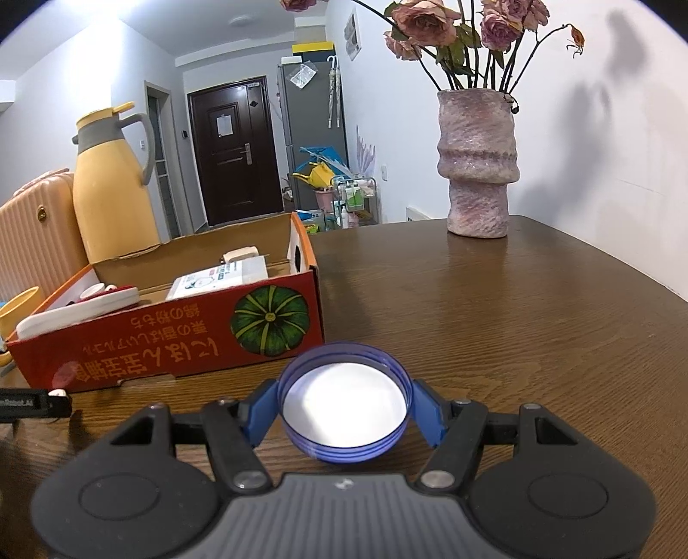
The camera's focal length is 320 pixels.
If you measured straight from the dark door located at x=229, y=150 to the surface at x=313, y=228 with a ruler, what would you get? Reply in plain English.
Around 8.2 ft, point to point.
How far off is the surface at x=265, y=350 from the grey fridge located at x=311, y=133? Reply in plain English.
They're about 9.5 ft apart.
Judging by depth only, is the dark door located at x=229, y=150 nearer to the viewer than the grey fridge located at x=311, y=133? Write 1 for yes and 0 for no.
0
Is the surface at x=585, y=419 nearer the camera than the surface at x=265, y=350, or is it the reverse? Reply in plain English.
The closer one is the surface at x=585, y=419.
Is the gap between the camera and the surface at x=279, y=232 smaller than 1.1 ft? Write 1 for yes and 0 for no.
0
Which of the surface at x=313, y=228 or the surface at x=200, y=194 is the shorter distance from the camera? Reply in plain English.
That's the surface at x=313, y=228.
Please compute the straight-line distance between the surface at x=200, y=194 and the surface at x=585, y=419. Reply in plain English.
16.3 ft or so.
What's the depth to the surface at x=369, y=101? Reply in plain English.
Roughly 5.6 ft.
